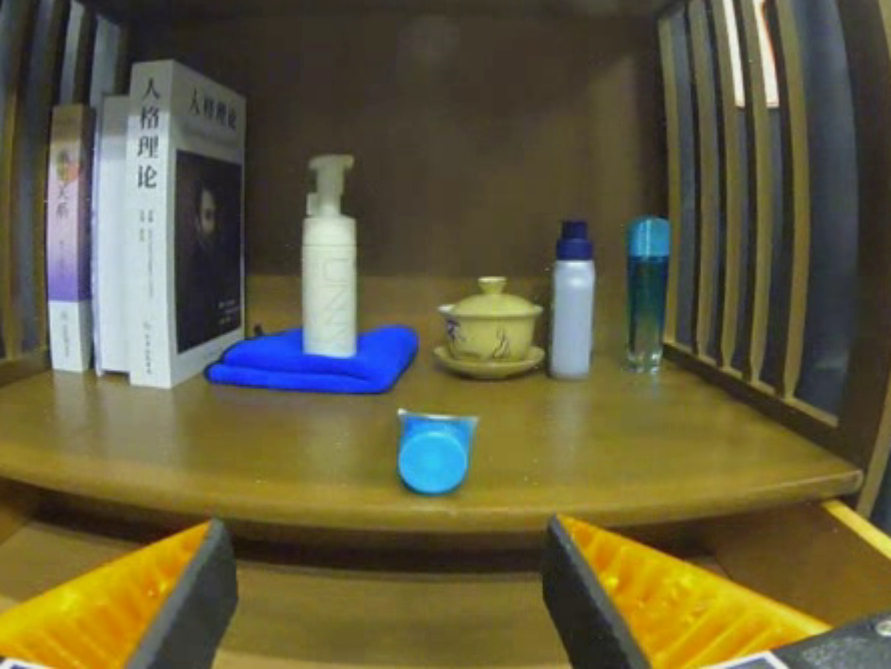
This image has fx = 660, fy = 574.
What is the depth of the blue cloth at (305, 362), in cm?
51.0
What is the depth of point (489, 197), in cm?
60.5
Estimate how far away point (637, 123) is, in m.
0.586
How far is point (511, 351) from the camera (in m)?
0.486
